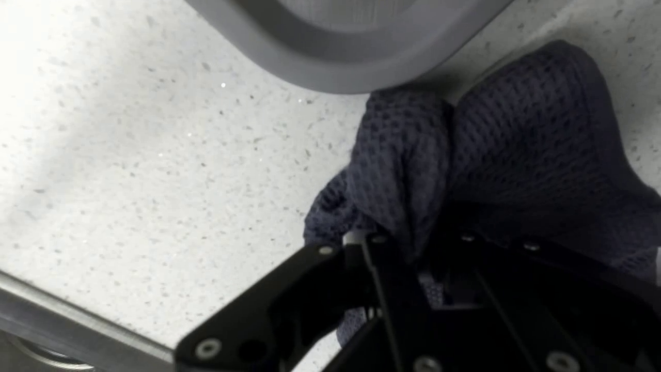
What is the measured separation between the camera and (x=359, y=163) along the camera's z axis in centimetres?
13.4

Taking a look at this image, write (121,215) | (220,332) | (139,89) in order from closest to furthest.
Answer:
(220,332) < (139,89) < (121,215)

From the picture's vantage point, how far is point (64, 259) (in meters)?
0.195

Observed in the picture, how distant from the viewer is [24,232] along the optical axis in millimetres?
185

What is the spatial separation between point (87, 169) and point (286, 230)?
0.315ft

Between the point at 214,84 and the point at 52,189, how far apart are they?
3.69 inches

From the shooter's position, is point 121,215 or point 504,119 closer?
point 504,119

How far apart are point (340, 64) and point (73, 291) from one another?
0.626ft

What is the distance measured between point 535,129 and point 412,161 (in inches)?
1.85

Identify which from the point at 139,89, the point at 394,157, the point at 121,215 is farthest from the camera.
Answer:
the point at 121,215

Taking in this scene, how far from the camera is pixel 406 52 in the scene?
0.459 ft

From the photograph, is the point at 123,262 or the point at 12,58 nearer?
the point at 12,58

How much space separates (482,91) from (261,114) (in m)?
0.090

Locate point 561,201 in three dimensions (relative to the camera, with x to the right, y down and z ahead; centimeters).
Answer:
(9.0, 0.8, 14.9)

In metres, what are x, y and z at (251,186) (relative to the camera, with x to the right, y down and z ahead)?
(-0.040, 0.002, 0.182)

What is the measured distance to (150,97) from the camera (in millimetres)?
157

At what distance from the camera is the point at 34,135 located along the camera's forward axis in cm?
16.1

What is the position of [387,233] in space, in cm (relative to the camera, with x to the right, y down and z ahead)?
(1.8, 1.8, 13.0)

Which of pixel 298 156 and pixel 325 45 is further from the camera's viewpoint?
pixel 298 156

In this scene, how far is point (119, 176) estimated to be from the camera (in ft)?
0.570

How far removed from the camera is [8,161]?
166 millimetres

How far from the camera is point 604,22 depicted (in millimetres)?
155

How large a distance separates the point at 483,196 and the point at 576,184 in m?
0.035
